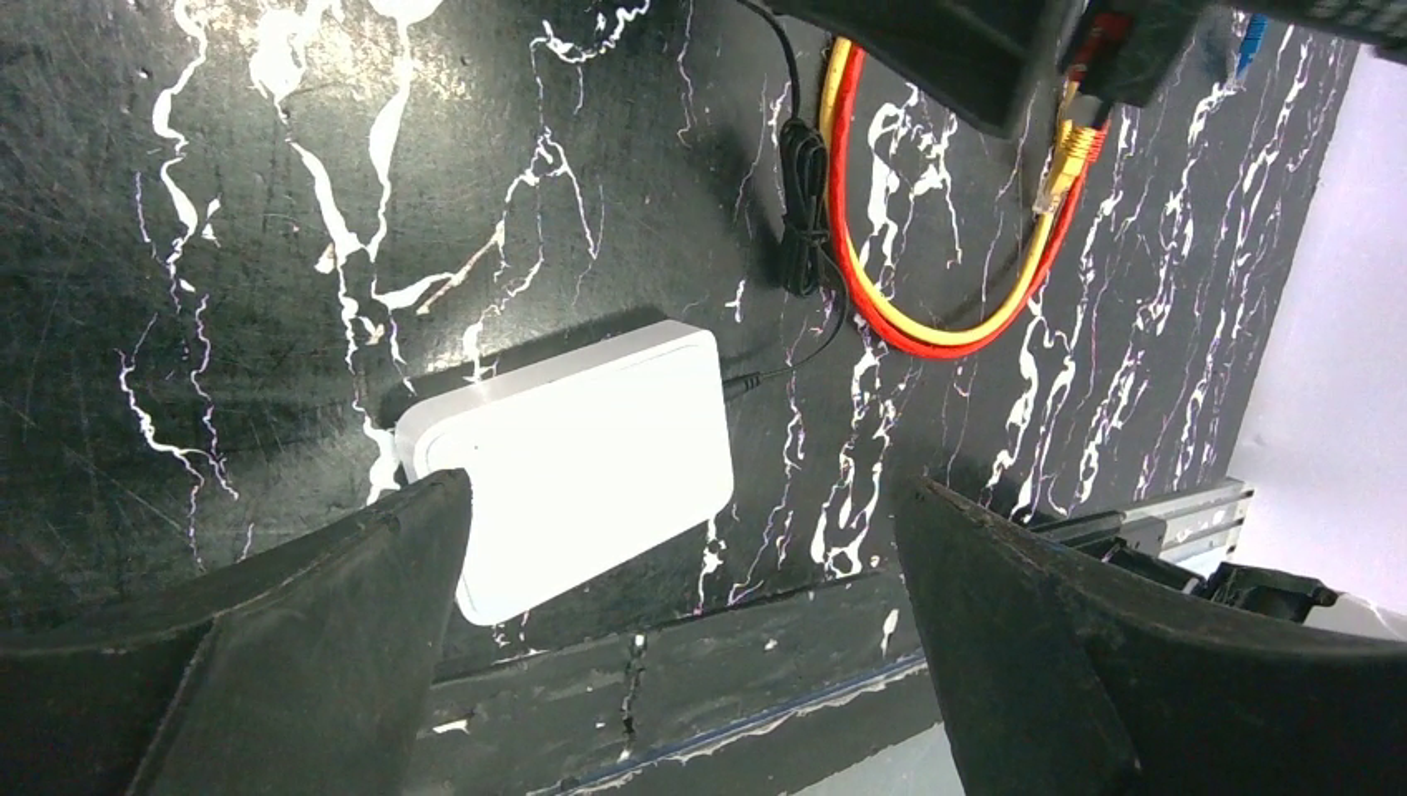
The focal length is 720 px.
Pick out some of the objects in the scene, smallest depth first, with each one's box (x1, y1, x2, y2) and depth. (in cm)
- white rectangular box: [395, 322, 733, 625], 22.3 cm
- black coiled cable: [723, 0, 850, 400], 25.6 cm

